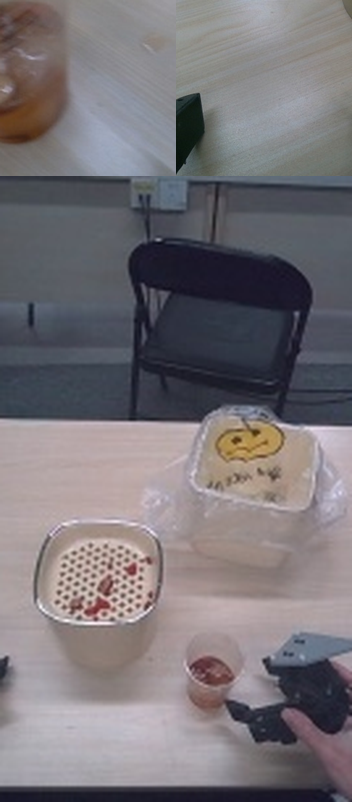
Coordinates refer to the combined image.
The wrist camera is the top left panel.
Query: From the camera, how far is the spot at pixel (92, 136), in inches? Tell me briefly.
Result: Approximately 5.3 inches.
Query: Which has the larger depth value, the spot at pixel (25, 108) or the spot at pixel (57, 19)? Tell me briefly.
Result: The spot at pixel (57, 19), it's more distant.
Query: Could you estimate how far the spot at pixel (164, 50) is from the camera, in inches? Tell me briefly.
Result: Approximately 6.2 inches.
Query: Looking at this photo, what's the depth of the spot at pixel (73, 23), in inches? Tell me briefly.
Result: About 6.7 inches from the camera.
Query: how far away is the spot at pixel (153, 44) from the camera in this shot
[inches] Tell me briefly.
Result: I'd say 6.3 inches.
